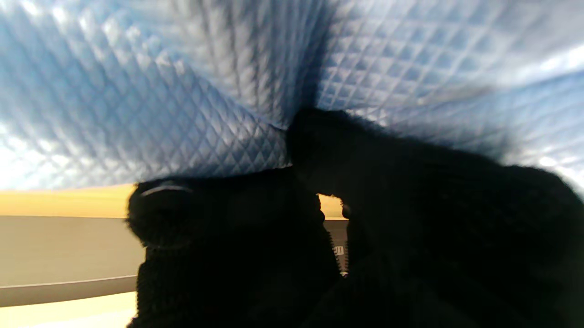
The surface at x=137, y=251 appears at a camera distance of 0.449 m.
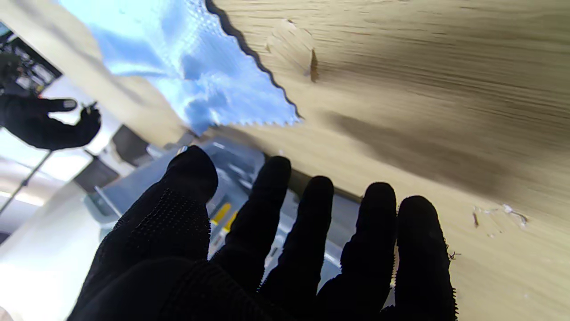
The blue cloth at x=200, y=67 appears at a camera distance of 0.198 m.
